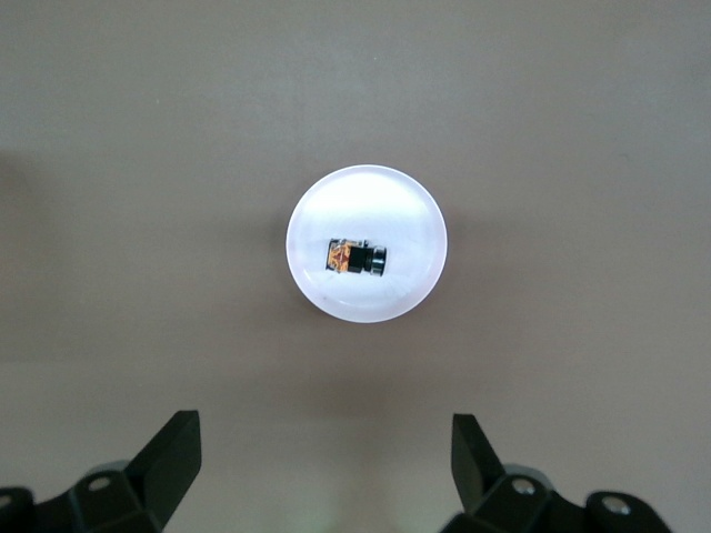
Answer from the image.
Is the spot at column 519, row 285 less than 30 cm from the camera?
No.

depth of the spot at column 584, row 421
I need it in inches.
22.7 in.

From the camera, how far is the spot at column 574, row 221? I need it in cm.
51.4 cm.

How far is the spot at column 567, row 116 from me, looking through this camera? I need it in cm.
48.4 cm.

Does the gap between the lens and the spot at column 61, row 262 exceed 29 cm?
Yes.

